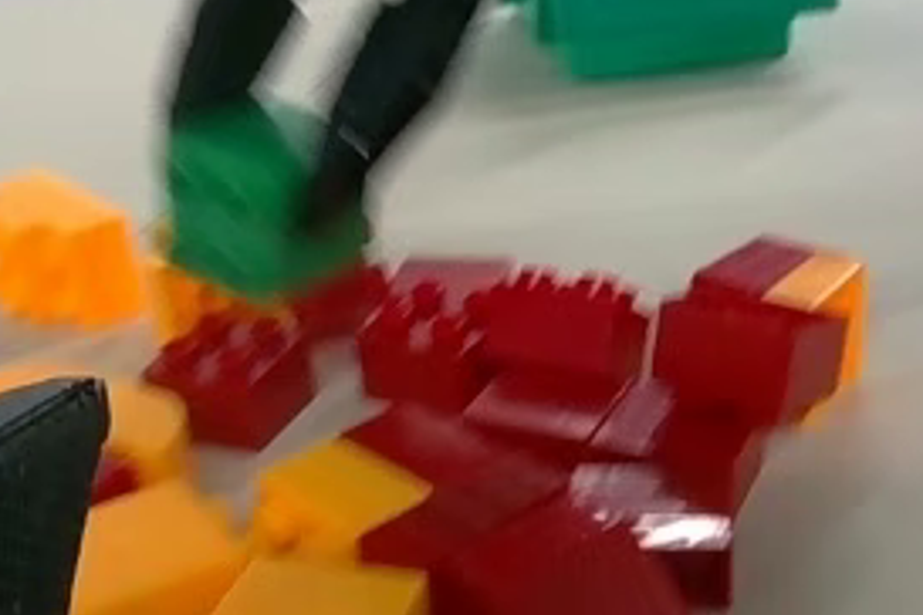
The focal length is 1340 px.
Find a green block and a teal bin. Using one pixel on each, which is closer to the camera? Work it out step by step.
Green block: at (241, 160), depth ≈ 31.7 cm
Teal bin: at (715, 5), depth ≈ 57.4 cm
Depths: 31.7 < 57.4
Closer: green block
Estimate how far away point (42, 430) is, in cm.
8.9
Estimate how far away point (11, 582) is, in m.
0.082
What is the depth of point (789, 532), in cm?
26.8
